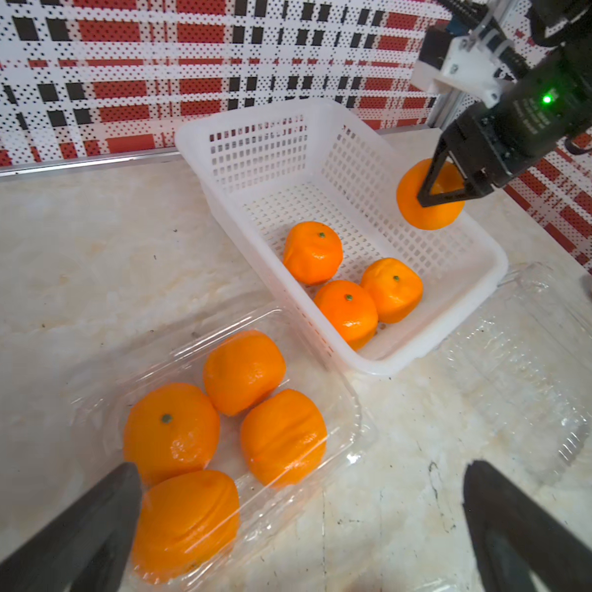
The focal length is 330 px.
The small round bright-orange fruit at <172, 426> and the container at <169, 360> differ in distance from the gripper's fingertips, and the farther object is the container.
Horizontal side of the orange at <284, 432> where the fingertips appear: right
